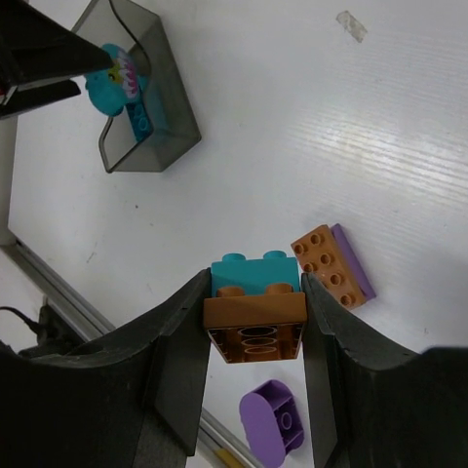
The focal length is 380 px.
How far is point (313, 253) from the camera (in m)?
0.283
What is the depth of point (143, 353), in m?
0.072
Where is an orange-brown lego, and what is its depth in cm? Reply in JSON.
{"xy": [319, 255], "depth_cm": 27.9}
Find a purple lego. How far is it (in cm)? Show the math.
Location: (269, 416)
Endpoints: (246, 432), (298, 416)
Size in the image = sqrt((298 - 246)^2 + (432 - 416)^2) = 54 px
Real size: about 4.7 cm
Distance from the camera = focal length * real size / size in the image = 380 * 4.7 / 54 = 33.1 cm
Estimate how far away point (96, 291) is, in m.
0.512
